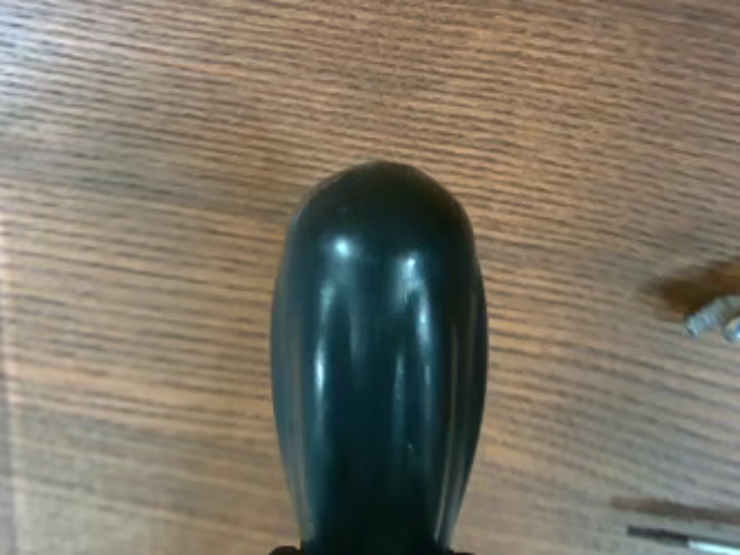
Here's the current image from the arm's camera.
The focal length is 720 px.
(1) What's the depth of the surface at [43, 378] in this frame? No need to be exact. Say it as you would aloud.
Solution: Sixteen centimetres.
(2) What's the depth of the surface at [43, 509] in this frame? No need to be exact. Say it as you would aloud.
Solution: Seventeen centimetres.
(3) is the surface at [618, 356] closer than 10 centimetres to the camera
Answer yes or no.
Solution: No.
(4) What's the distance between the surface at [43, 378] and the surface at [618, 356]? No need to be exact. Say it as you would aloud.
Solution: Thirteen centimetres.
(5) What depth would a depth sensor at the camera report for the surface at [118, 112]? No need to be exact. Say it as you would aloud.
Solution: Sixteen centimetres.
